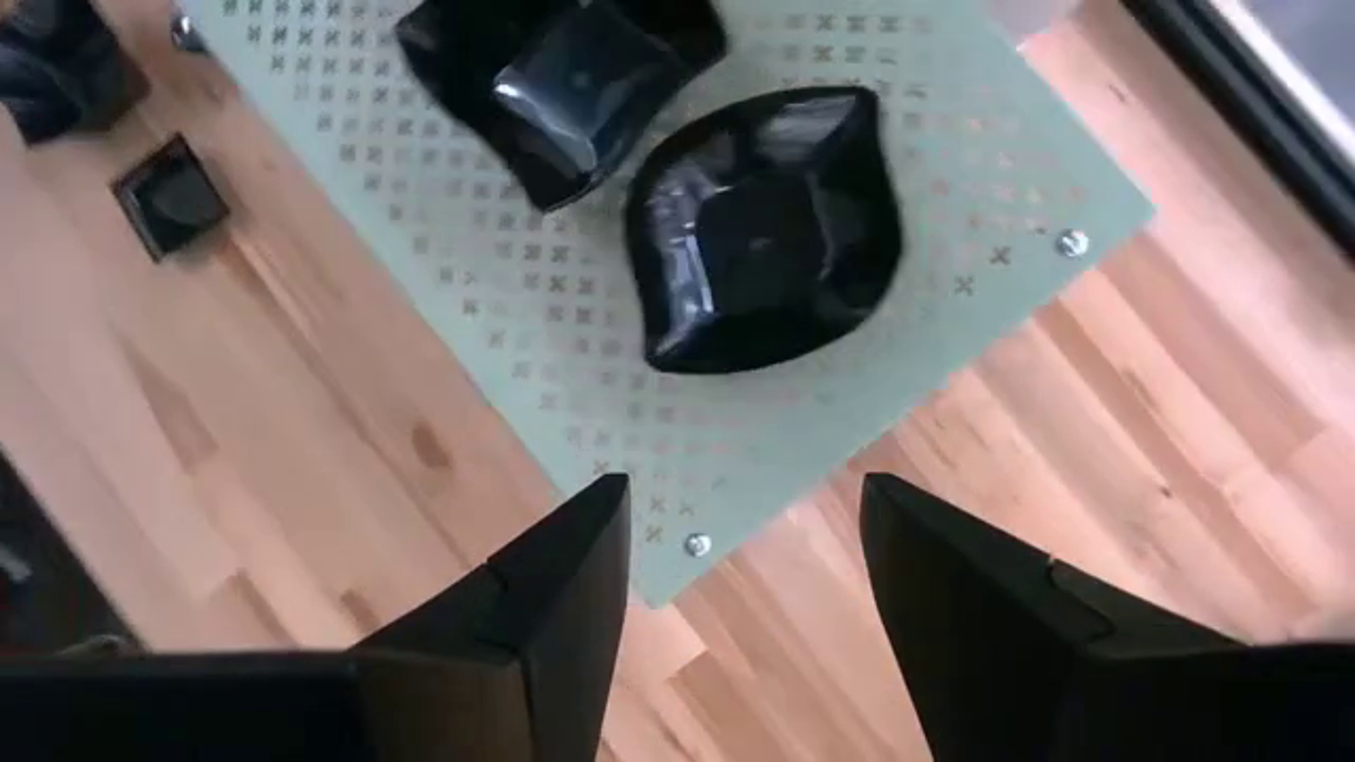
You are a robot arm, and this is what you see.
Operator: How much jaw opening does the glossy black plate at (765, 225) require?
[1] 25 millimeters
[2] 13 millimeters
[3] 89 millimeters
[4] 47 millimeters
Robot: 3
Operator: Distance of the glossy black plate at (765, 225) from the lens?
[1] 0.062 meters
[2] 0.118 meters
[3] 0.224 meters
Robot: 3
